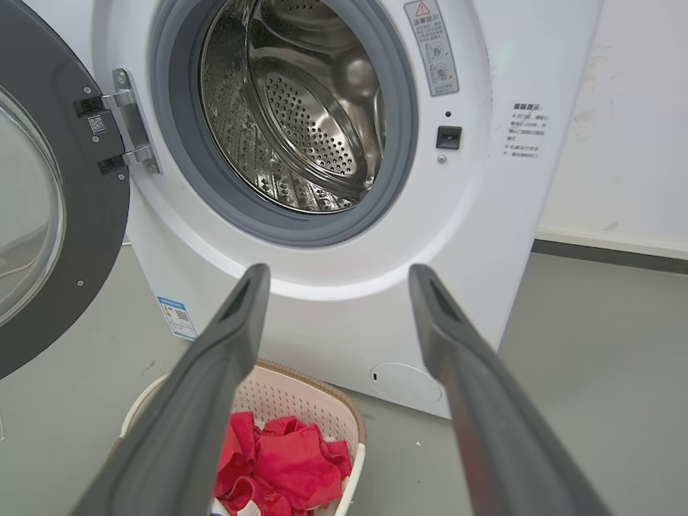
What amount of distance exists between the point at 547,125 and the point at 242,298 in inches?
12.21

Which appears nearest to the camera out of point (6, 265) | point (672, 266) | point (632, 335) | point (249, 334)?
point (249, 334)

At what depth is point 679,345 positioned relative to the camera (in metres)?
0.727

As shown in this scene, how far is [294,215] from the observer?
1.703 ft

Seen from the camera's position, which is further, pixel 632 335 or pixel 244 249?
pixel 632 335

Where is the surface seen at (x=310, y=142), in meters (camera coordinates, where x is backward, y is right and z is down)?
(-0.805, -0.078, -0.263)

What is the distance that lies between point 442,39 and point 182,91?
0.339 meters

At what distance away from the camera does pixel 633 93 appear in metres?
0.732

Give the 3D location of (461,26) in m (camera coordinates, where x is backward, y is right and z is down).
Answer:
(-0.292, 0.097, -0.192)

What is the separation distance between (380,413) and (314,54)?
27.59 inches

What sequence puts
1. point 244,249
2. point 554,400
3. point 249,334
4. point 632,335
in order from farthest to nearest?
1. point 632,335
2. point 554,400
3. point 244,249
4. point 249,334

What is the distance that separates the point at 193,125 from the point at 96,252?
0.221 m

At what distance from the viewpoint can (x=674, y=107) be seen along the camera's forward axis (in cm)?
72.3

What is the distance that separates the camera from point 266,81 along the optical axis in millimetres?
757

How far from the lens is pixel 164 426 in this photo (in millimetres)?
64

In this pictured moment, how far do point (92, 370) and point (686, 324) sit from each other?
1292 millimetres

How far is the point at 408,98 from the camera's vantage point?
342mm

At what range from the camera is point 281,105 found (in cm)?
78.0

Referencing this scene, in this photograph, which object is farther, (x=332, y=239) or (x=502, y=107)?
(x=332, y=239)

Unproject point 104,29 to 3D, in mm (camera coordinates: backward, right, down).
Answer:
(-408, -292, -278)

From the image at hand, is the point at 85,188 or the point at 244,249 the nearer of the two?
the point at 85,188

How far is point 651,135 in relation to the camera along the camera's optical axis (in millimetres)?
762

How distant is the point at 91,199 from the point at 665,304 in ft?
3.790
